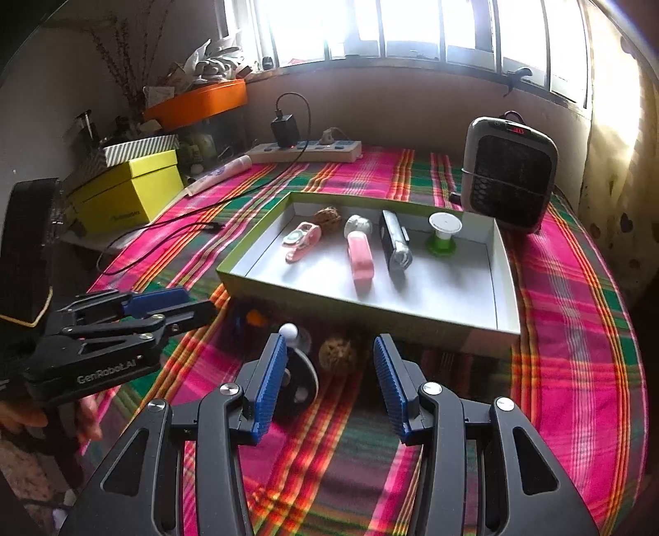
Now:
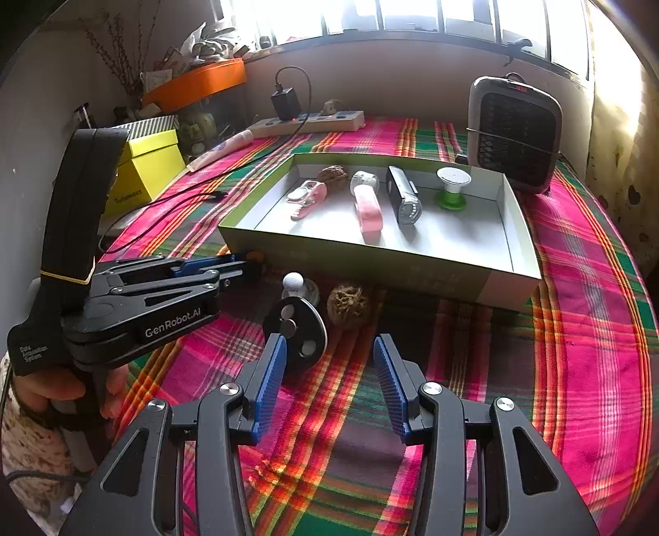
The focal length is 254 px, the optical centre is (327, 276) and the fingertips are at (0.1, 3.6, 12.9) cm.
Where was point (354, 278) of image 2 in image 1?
[345, 324]
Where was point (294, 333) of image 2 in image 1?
[288, 382]
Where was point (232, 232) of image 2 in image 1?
[226, 277]
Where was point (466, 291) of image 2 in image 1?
[449, 342]
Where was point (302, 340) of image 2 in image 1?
[295, 387]
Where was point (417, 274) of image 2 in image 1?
[404, 327]
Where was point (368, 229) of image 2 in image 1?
[360, 277]
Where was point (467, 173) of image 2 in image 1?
[458, 219]
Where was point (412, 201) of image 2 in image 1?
[403, 250]
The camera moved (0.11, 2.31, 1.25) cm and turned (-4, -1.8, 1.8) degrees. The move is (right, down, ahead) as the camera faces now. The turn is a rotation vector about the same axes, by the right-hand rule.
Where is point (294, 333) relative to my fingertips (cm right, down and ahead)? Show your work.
Same point in image 1: (288, 382)
Lens distortion: too large to triangulate
Depth ≈ 13.9 cm
Right of the camera = (x - centre x) · depth / focal length = (294 - 327) · 13.9 / 254 = -1.8 cm
Down from the camera = (y - centre y) · depth / focal length = (333 - 276) · 13.9 / 254 = 3.1 cm
From the fingertips = (right, down, depth) - fingertips = (-1.8, 3.1, 13.9) - (0.1, 3.6, 12.9) = (-1.9, -0.5, 1.0) cm
Between the fingers? maybe
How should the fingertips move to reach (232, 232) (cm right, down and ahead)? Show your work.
Same point in image 1: (226, 277)
Lens distortion: too large to triangulate
Depth ≈ 18.8 cm
Right of the camera ≈ -7.5 cm
Down from the camera ≈ -3.5 cm
From the fingertips = (right, down, depth) - fingertips = (-7.5, -3.5, 18.8) - (0.1, 3.6, 12.9) = (-7.6, -7.1, 5.9) cm
Between the fingers? no
